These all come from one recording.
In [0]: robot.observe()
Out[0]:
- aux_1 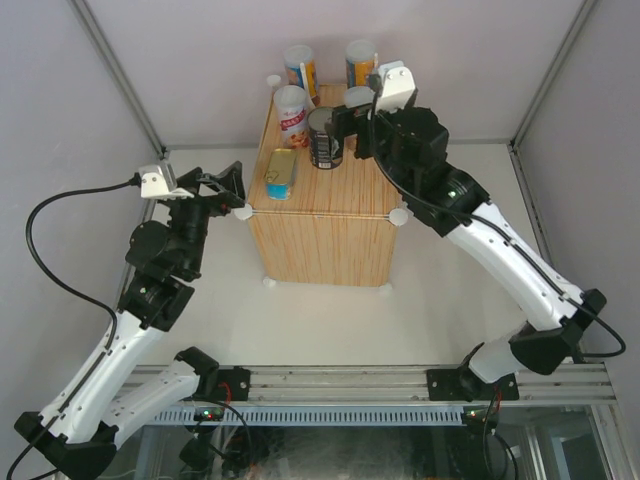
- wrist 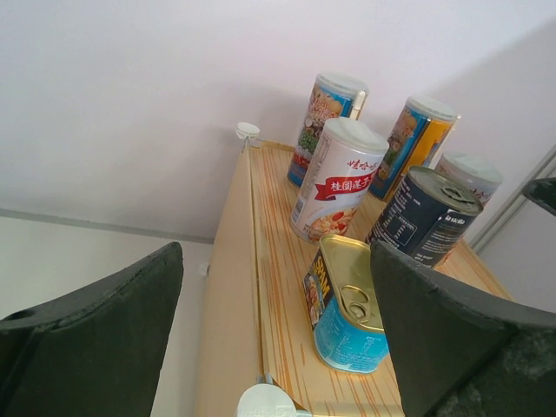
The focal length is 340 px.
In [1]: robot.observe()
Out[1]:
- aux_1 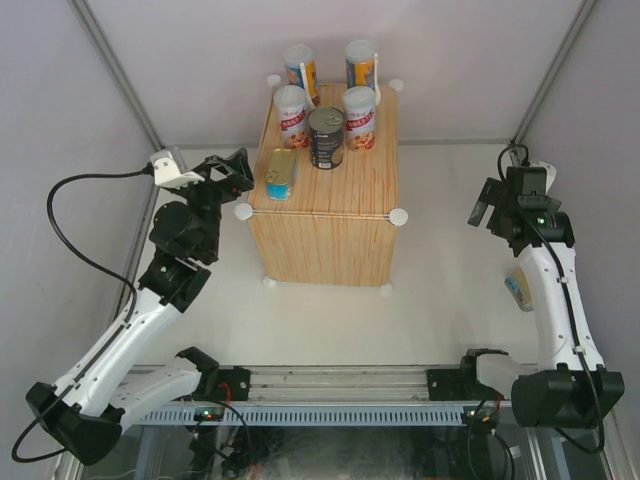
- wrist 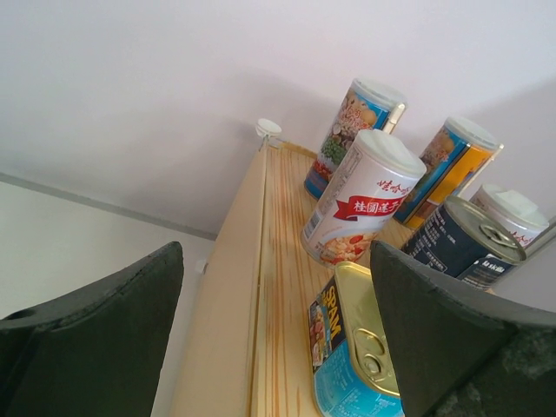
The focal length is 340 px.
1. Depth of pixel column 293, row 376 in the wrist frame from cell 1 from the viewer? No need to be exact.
21 centimetres
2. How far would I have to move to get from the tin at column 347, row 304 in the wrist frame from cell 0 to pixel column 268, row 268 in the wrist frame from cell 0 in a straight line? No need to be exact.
10 centimetres
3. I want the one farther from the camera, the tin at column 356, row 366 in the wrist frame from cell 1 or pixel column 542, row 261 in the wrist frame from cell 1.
pixel column 542, row 261 in the wrist frame from cell 1
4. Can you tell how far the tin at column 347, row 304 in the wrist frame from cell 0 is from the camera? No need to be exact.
22 centimetres
